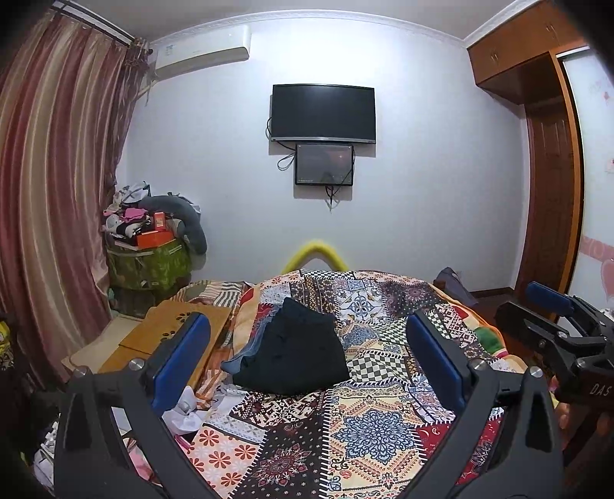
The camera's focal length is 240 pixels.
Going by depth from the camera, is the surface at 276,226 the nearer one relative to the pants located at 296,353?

No

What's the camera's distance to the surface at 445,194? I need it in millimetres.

The camera is separated from the surface at 445,194 by 1599 millimetres.

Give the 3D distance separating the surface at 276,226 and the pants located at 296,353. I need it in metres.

The estimated distance from the pants located at 296,353 to the surface at 276,226 is 1.175 metres.

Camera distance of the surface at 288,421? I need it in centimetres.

Along the camera's viewing axis, the surface at 288,421 is 37.4 centimetres out.

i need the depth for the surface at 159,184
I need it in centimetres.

The surface at 159,184 has a depth from the camera of 154.6 centimetres.

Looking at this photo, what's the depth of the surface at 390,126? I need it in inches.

The distance from the camera to the surface at 390,126 is 58.0 inches.

